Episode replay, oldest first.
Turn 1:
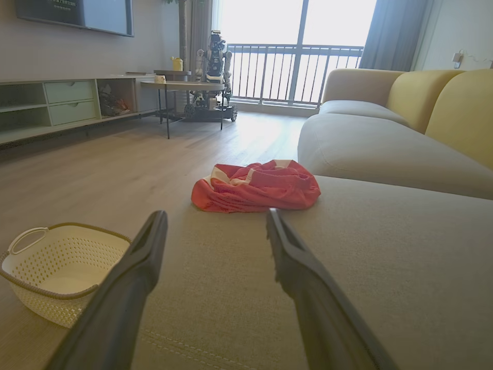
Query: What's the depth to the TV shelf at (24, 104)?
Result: It's 1.54m away.
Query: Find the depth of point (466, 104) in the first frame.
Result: 1.27m.
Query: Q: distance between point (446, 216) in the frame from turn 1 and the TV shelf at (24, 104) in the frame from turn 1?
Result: approx 2.23m
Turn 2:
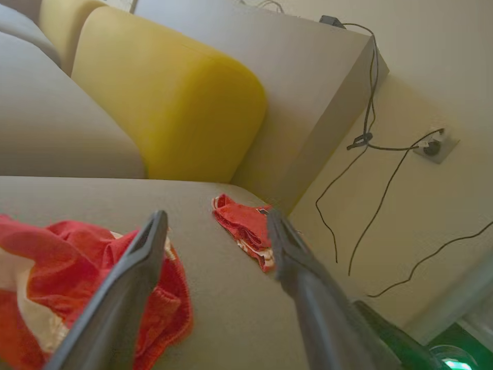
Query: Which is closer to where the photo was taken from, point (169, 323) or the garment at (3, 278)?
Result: The garment at (3, 278), it seems.
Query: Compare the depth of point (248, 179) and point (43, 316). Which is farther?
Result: Point (248, 179) is the farther one.
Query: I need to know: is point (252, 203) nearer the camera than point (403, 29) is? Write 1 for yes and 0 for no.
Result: 1
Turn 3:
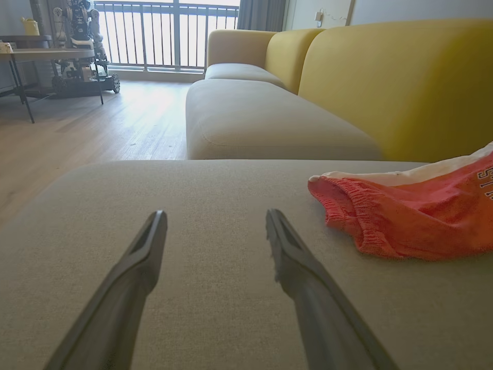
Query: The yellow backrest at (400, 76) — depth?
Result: Roughly 0.81m from the viewpoint.
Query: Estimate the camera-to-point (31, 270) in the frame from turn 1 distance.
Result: Roughly 0.62m.
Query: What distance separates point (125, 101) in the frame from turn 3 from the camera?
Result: 2.47m.
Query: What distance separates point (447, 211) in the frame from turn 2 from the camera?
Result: It's roughly 0.78m from the lens.
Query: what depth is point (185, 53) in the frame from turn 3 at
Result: The depth is 3.76m.
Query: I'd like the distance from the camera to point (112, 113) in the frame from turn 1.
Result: The depth is 2.28m.
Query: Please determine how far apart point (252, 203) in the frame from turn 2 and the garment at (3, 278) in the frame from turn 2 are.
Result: Looks like 0.60m.
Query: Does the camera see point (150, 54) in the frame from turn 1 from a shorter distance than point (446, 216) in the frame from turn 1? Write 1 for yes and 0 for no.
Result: 0
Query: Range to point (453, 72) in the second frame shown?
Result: Roughly 0.81m.
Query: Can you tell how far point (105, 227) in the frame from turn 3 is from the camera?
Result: The camera is 0.28m from point (105, 227) in the frame from turn 3.
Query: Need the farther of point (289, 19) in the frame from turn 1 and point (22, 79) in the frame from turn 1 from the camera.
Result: Point (289, 19) in the frame from turn 1 is farther.
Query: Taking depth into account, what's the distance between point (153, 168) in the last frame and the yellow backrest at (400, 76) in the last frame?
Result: It's about 0.79m.
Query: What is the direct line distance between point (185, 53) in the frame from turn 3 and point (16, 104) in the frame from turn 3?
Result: Estimated: 2.42m.
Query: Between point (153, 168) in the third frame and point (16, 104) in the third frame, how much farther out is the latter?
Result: Approximately 1.62m.
